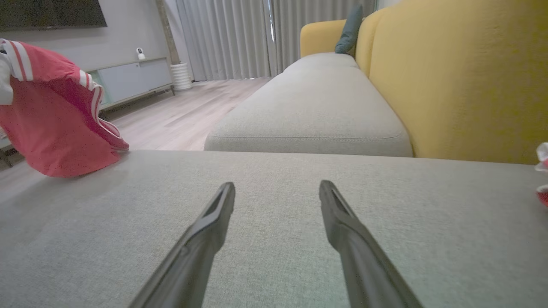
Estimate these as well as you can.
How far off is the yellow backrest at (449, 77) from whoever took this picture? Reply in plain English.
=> The depth of the yellow backrest at (449, 77) is 38.7 centimetres.
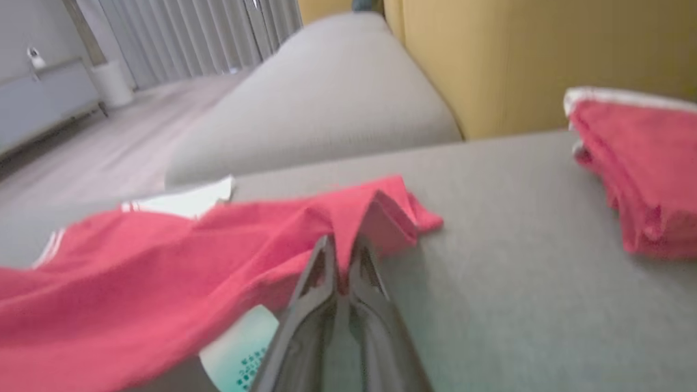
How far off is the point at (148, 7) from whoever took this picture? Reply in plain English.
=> The depth of the point at (148, 7) is 336.7 centimetres.
